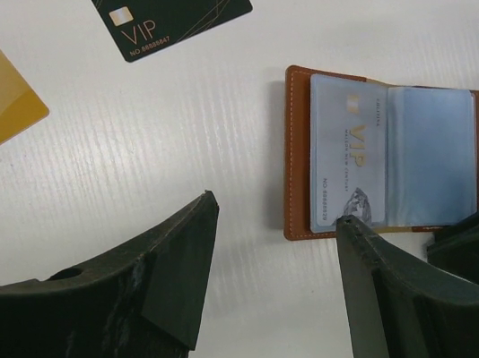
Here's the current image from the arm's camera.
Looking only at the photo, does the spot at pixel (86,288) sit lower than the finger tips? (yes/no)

Yes

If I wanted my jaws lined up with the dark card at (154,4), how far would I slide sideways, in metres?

0.074 m to the left

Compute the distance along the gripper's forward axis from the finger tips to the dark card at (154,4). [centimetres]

13.3 cm

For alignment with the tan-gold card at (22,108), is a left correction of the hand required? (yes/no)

Yes

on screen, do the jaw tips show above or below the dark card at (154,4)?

Below

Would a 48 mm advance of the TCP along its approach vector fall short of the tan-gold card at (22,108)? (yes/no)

Yes

